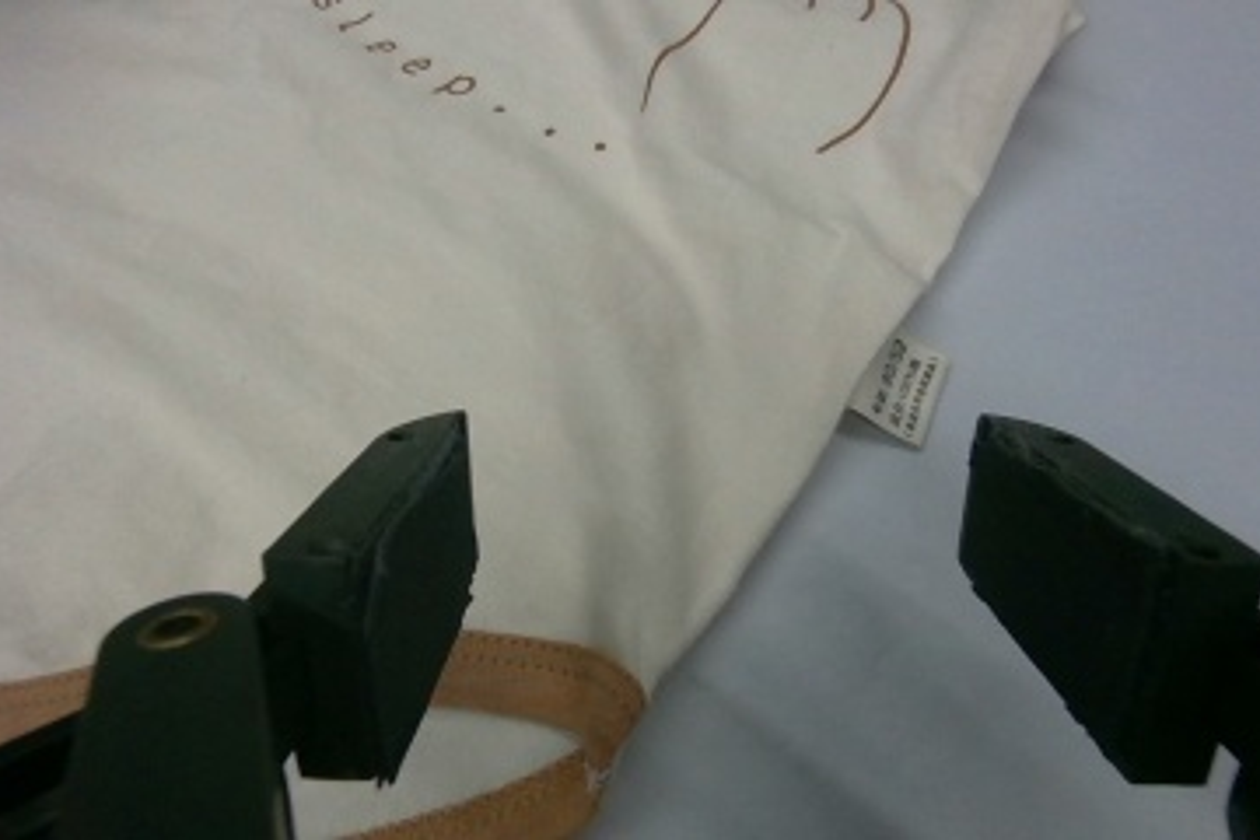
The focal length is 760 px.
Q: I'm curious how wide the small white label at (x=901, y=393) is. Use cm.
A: Approx. 1.4 centimeters
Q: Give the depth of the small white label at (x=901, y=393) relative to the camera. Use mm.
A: Approx. 137 millimeters
